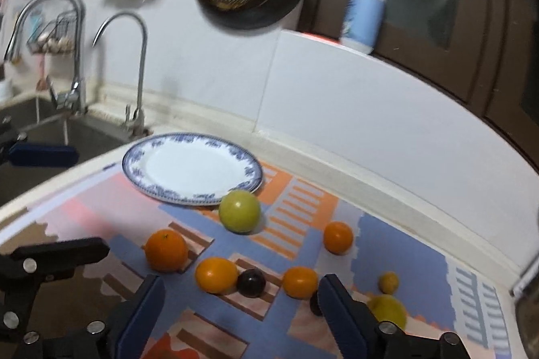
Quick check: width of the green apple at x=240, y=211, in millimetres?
~48 millimetres.

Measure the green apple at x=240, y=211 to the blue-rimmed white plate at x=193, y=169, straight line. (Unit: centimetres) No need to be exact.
~15 centimetres.

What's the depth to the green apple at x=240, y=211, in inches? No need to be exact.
~11 inches.

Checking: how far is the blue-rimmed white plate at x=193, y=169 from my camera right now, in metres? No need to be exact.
~0.38 metres.

